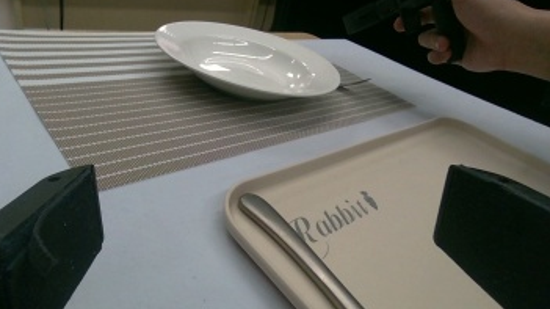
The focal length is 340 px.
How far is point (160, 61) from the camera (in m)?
0.40
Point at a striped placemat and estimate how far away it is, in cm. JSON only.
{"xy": [138, 119], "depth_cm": 28.6}
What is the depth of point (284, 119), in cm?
34.8
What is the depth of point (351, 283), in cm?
19.2
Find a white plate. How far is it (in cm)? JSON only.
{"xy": [253, 65], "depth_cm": 44.1}
